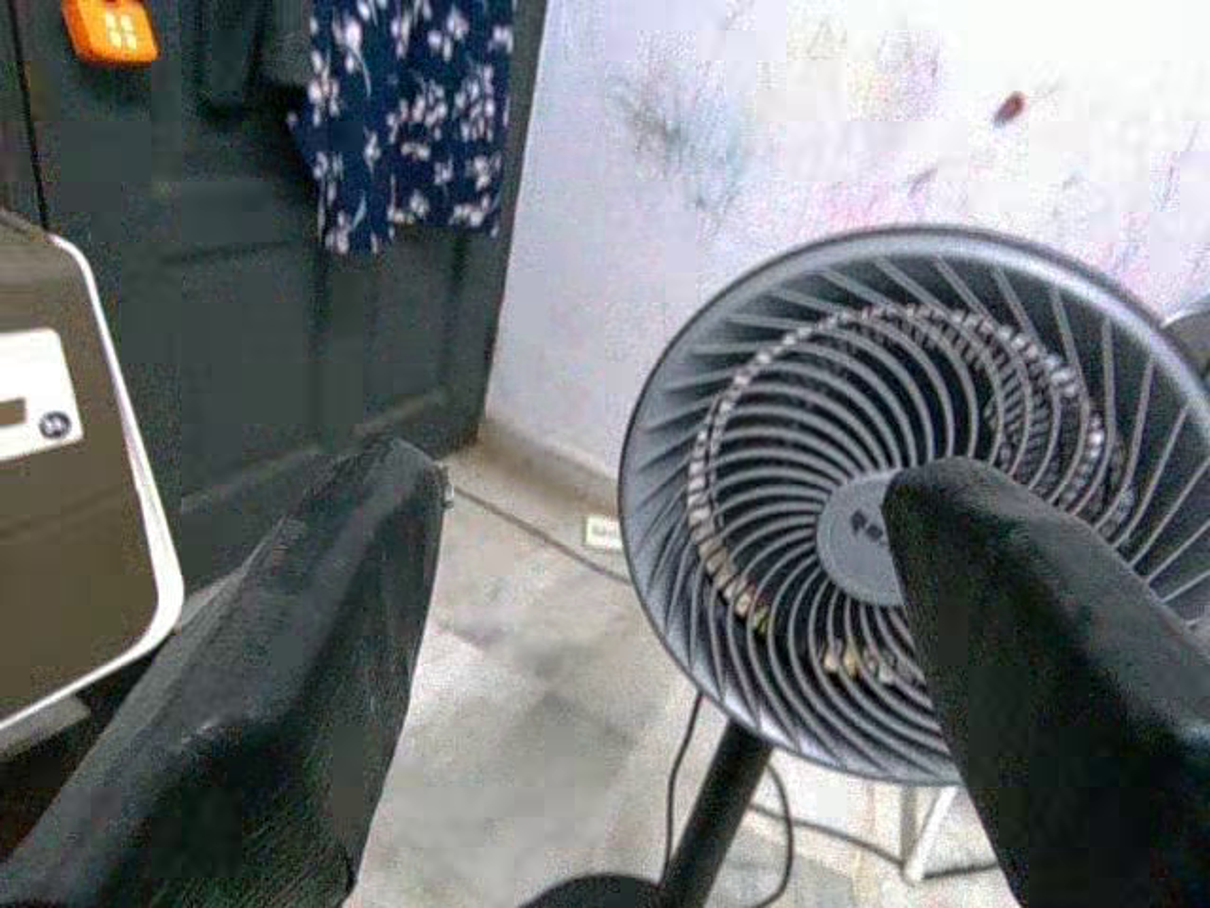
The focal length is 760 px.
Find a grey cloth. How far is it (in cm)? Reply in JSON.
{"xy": [254, 38], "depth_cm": 84.0}
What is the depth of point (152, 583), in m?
0.397
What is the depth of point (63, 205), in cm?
76.9
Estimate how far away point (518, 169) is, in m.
1.387
